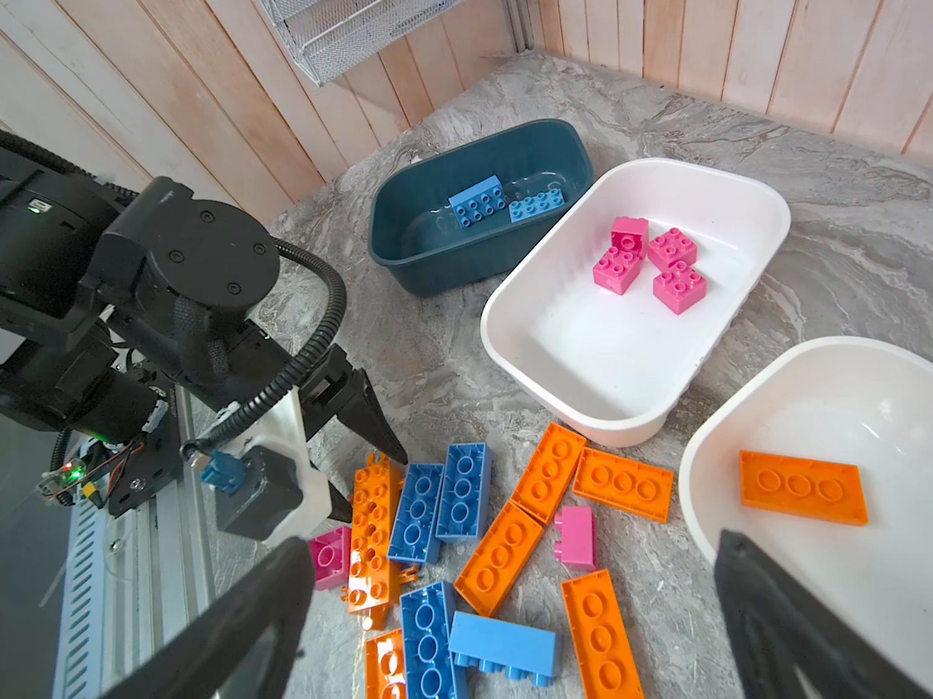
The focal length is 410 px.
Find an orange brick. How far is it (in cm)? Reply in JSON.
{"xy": [490, 572], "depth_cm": 27.8}
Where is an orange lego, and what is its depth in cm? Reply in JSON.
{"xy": [802, 487], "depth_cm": 25.6}
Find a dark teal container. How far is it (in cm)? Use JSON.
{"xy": [437, 257], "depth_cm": 40.1}
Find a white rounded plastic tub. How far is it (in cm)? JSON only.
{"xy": [605, 356], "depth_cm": 35.8}
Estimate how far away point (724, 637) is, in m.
0.238
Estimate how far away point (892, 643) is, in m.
0.216
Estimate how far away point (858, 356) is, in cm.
24.8
